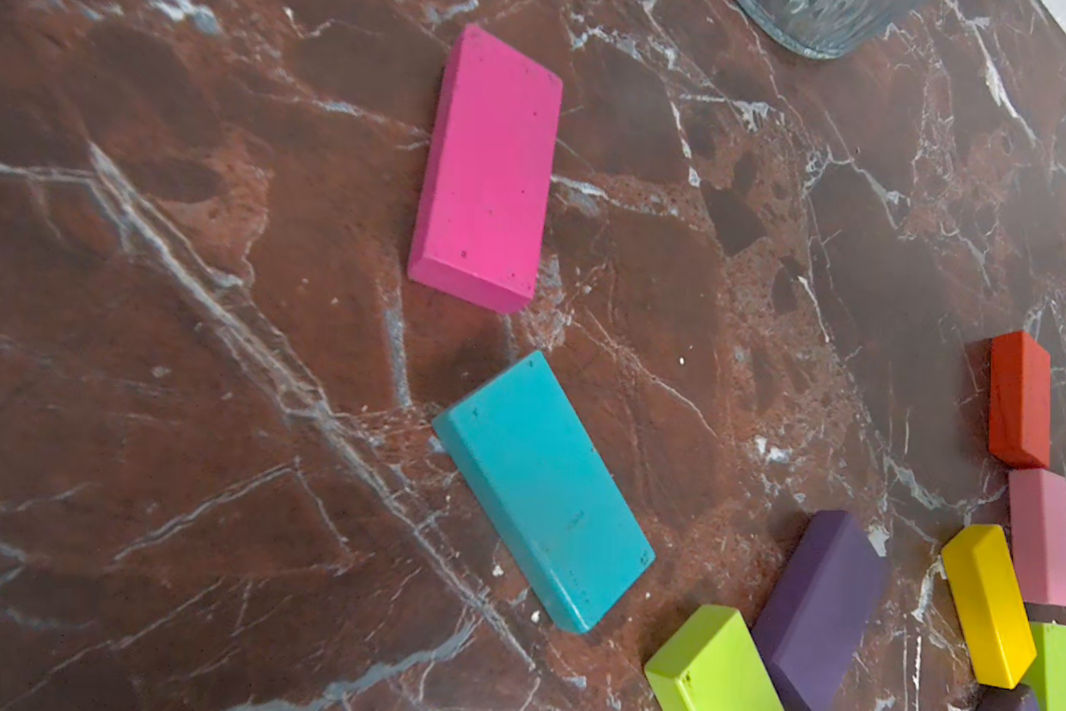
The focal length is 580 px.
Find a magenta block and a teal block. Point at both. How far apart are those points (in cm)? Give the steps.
Magenta block: at (475, 248), depth ~ 13.6 cm
Teal block: at (515, 438), depth ~ 13.6 cm
Offset in the image plane ~ 4.3 cm
Depth offset = 13.6 - 13.6 = 0.0 cm
Total distance = sqrt(offset in the image plane**2 + depth offset**2) = sqrt(4.3**2 + 0.0**2) = 4.3 cm
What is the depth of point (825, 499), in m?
0.22
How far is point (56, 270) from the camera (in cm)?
10.7
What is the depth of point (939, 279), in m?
0.28
